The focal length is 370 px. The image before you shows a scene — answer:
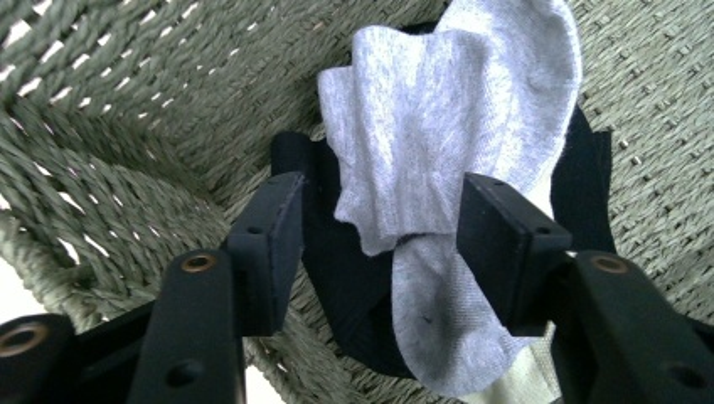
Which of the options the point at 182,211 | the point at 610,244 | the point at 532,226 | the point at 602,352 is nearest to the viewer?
the point at 602,352

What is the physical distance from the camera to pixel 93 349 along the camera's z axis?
62 mm

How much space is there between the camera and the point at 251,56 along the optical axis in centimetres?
17.4

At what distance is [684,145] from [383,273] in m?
0.17

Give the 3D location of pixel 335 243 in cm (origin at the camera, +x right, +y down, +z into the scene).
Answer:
(-0.9, 1.8, 15.8)

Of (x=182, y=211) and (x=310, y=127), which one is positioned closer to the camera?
(x=182, y=211)

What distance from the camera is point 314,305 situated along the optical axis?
0.19m

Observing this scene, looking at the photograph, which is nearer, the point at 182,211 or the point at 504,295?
the point at 504,295

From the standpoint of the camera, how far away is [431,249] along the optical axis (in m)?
0.14

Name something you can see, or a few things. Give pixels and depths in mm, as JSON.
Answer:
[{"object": "grey sock", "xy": [438, 142], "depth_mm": 137}, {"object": "black sock", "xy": [337, 271], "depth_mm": 157}]

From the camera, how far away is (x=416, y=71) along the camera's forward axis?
14.0 centimetres

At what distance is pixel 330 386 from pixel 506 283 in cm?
11.1

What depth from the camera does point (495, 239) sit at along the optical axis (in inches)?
3.40

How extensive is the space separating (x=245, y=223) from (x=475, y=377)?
0.318 ft

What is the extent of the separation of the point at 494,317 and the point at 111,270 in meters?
0.12

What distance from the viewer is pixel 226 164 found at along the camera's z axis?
0.618 ft

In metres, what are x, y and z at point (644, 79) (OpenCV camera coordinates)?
(0.143, -0.061, 0.181)

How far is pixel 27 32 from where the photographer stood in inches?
3.65
